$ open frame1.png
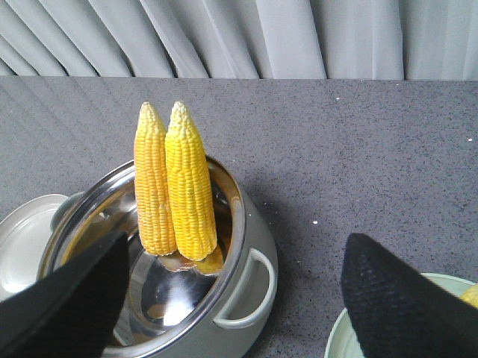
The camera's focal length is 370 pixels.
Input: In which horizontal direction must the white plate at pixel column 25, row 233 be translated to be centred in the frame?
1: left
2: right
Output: 2
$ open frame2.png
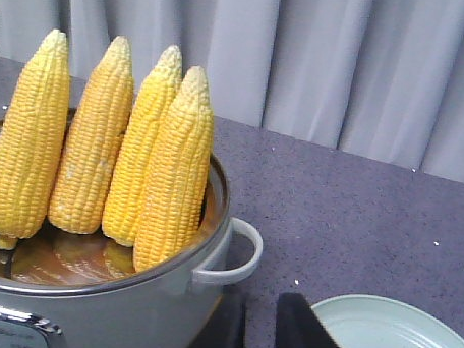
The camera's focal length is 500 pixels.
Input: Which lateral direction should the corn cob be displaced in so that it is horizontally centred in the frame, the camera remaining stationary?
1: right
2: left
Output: 1
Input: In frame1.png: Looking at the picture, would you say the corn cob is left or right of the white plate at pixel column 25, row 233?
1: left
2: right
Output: 2
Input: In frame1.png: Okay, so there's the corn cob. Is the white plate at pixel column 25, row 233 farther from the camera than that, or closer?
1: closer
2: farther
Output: 2
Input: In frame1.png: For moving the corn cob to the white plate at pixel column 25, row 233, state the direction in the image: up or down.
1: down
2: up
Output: 1
